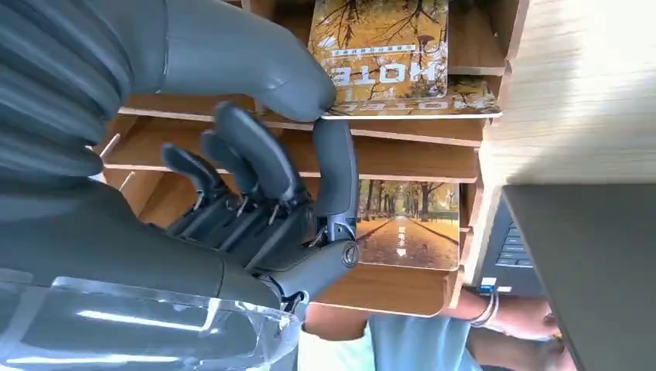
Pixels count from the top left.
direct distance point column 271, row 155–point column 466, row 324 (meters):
0.460
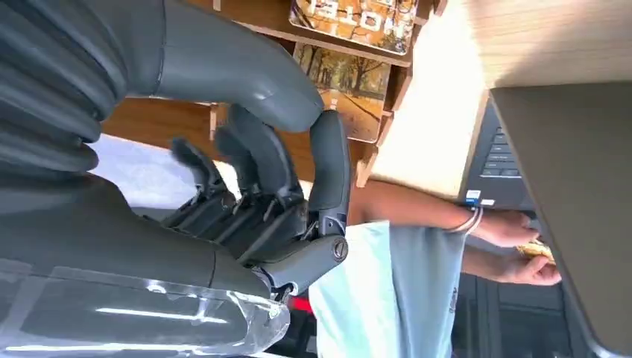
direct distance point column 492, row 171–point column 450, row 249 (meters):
0.152
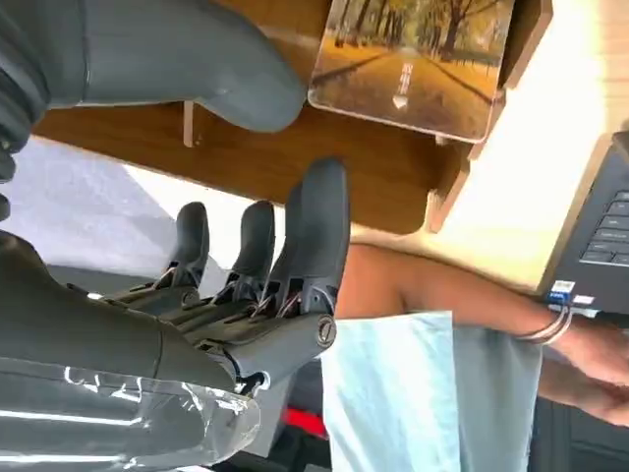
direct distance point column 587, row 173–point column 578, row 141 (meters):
0.035
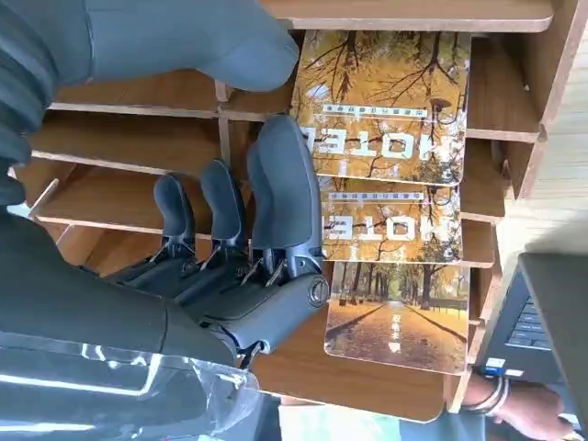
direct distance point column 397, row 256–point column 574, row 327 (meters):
0.152
